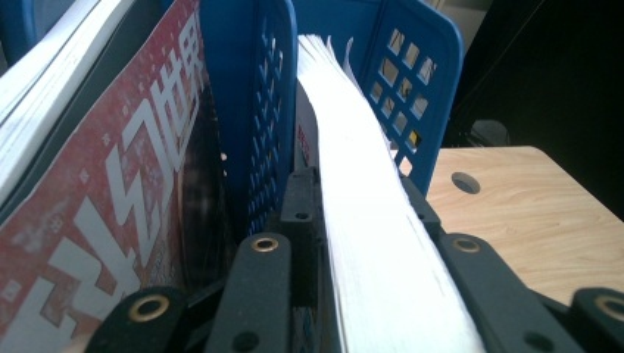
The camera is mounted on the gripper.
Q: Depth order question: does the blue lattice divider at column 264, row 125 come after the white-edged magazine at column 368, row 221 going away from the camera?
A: Yes
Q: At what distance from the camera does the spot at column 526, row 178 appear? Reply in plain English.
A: Looks like 563 millimetres.
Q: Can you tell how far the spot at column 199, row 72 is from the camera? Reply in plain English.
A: Around 177 millimetres.
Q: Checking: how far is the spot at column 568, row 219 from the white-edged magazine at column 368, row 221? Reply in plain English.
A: About 584 millimetres.
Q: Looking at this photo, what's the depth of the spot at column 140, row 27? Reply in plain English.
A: That's 131 millimetres.
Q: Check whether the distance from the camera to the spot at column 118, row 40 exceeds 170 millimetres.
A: No
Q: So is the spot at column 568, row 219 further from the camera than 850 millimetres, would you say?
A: No
